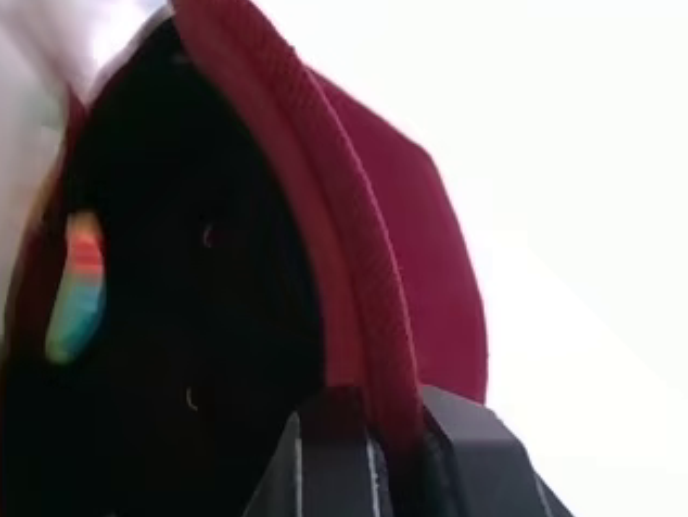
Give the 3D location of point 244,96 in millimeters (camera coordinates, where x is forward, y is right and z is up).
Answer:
(111, -13, 20)

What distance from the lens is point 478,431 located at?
0.081 m

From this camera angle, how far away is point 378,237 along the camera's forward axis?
9.6 centimetres

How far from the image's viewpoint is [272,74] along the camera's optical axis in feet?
0.355

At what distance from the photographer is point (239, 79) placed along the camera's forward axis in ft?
0.366

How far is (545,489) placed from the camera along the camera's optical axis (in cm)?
7.6

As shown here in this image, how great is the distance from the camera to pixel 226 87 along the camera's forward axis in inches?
4.54

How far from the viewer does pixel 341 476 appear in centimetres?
7.3

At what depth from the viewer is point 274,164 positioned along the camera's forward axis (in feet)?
0.348

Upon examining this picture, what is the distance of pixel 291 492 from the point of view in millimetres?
73
